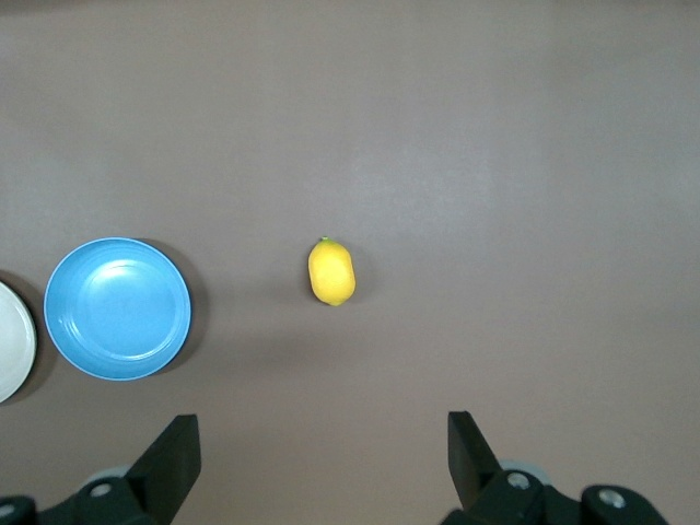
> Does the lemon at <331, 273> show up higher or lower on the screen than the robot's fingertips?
The lemon at <331, 273> is higher in the shot.
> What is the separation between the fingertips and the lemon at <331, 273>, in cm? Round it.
The lemon at <331, 273> is 38 cm away.
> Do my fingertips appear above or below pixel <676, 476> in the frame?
The fingertips appear above pixel <676, 476> in the frame.
